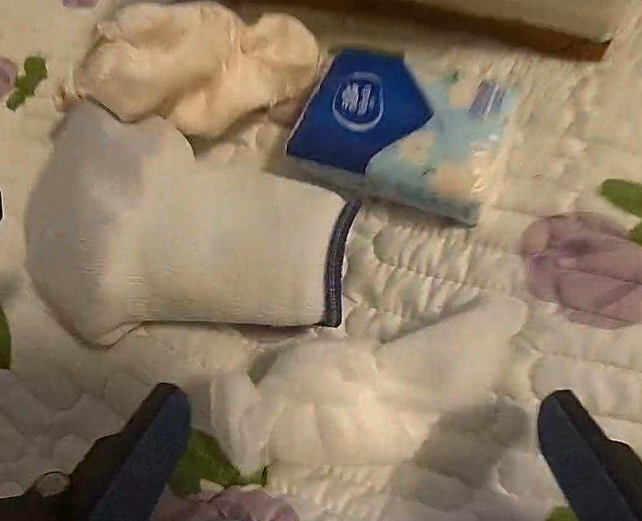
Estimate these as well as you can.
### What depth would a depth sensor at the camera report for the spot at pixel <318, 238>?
~12.9 cm

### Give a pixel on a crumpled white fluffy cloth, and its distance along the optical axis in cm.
<367, 396>, 11.0 cm

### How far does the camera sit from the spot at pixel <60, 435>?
~12.8 cm

